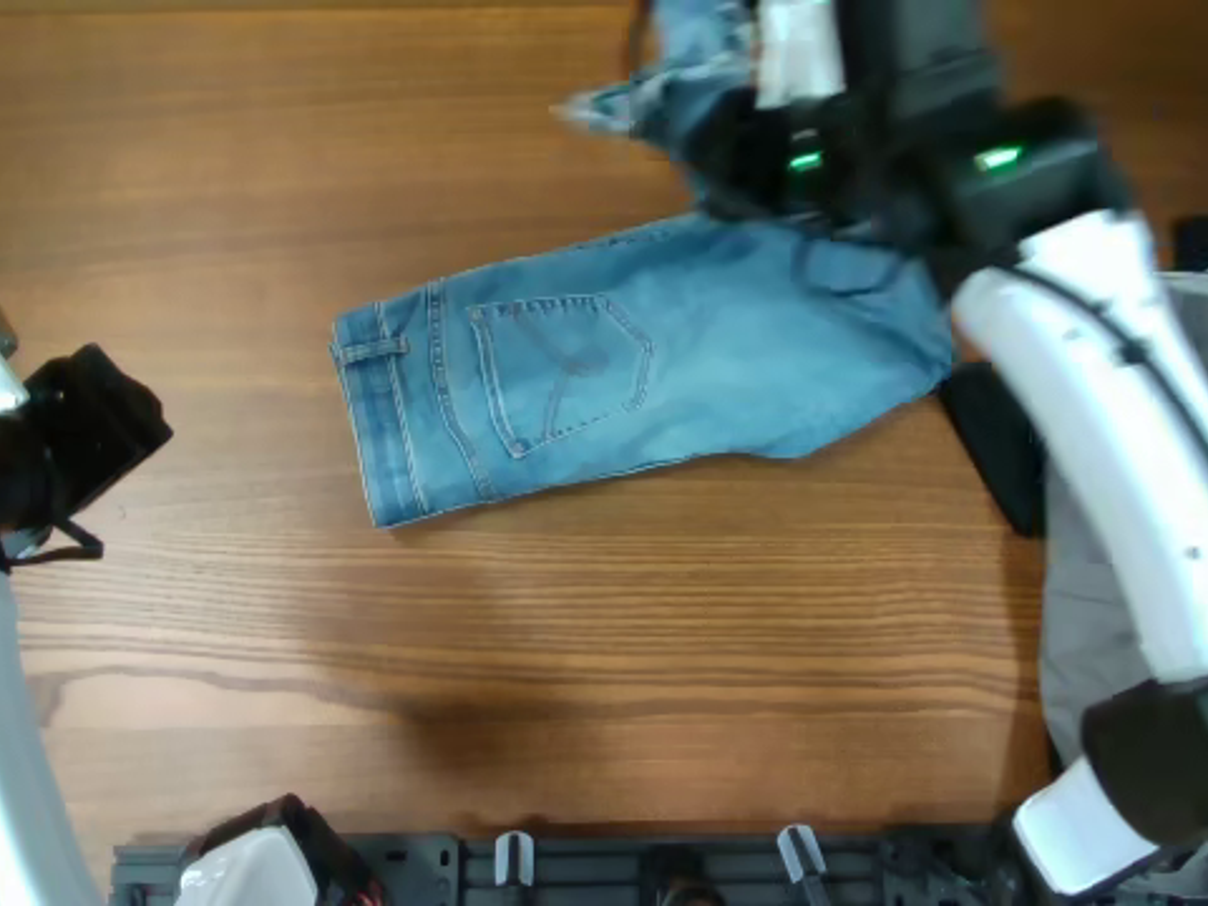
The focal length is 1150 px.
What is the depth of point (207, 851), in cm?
67.4
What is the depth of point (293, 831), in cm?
68.4
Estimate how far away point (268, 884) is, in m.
0.63
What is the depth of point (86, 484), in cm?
60.4
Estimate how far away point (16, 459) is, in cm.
53.9
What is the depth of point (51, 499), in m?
0.57
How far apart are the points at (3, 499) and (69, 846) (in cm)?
14.8
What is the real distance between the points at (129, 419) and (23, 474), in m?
0.09
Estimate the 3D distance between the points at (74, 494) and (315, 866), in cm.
26.7
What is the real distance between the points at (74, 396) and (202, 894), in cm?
26.7
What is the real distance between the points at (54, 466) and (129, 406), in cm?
6.0
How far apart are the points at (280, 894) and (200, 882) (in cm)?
4.4
